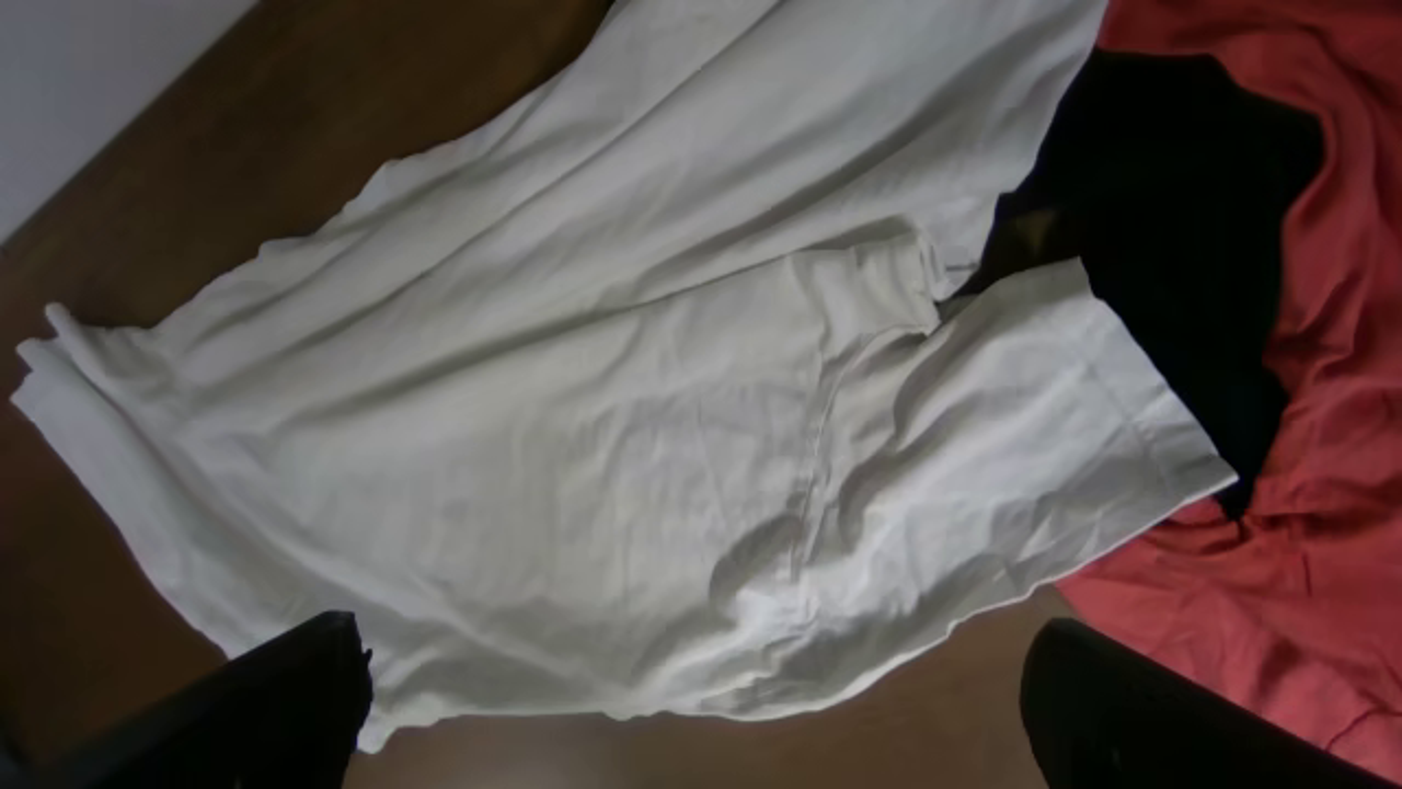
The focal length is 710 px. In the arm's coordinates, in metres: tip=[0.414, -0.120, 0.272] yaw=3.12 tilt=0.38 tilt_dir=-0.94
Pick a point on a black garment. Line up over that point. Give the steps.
Black garment: pixel (1179, 161)
Spot straight below the gripper: (828, 394)
Offset right in the picture ≈ 0.143 m
Offset up in the picture ≈ 0.106 m
Picture right, in the arm's axes = (cos(yaw), sin(yaw)) = (cos(3.12), sin(3.12)) = (-1.000, 0.022)
Picture up, in the arm's axes = (-sin(yaw), cos(yaw)) = (-0.022, -1.000)
Move = offset right × picture right + offset up × picture up = 0.143 × (-1.000, 0.022) + 0.106 × (-0.022, -1.000) = (-0.145, -0.103) m
New position = tip + move = (0.414, -0.120) + (-0.145, -0.103) = (0.269, -0.223) m
Distance to move = √((-0.145)² + (-0.103)²) = 0.178 m
Lined up before moving (within 0.02 m)? 0.178 ≥ 0.02, so no
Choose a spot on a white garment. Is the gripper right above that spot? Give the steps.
White garment: pixel (572, 417)
Spot straight below the gripper: (828, 394)
Offset right in the picture ≈ -0.141 m
Offset up in the picture ≈ -0.018 m
Picture right, in the arm's axes = (cos(yaw), sin(yaw)) = (cos(3.12), sin(3.12)) = (-1.000, 0.022)
Picture up, in the arm's axes = (-sin(yaw), cos(yaw)) = (-0.022, -1.000)
Move = offset right × picture right + offset up × picture up = -0.141 × (-1.000, 0.022) + (-0.018) × (-0.022, -1.000) = (0.141, 0.015) m
New position = tip + move = (0.414, -0.120) + (0.141, 0.015) = (0.555, -0.105) m
Distance to move = √(0.141² + 0.015²) = 0.142 m
Lined up (within 0.02 m)? 0.142 ≥ 0.02, so no
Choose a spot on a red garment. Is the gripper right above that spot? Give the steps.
Red garment: pixel (1254, 599)
Spot straight below the gripper: (828, 394)
Offset right in the picture ≈ 0.187 m
Offset up in the picture ≈ -0.080 m
Picture right, in the arm's axes = (cos(yaw), sin(yaw)) = (cos(3.12), sin(3.12)) = (-1.000, 0.022)
Picture up, in the arm's axes = (-sin(yaw), cos(yaw)) = (-0.022, -1.000)
Move = offset right × picture right + offset up × picture up = 0.187 × (-1.000, 0.022) + (-0.080) × (-0.022, -1.000) = (-0.185, 0.084) m
New position = tip + move = (0.414, -0.120) + (-0.185, 0.084) = (0.229, -0.036) m
Distance to move = √((-0.185)² + 0.084²) = 0.203 m
Lined up (within 0.02 m)? 0.203 ≥ 0.02, so no
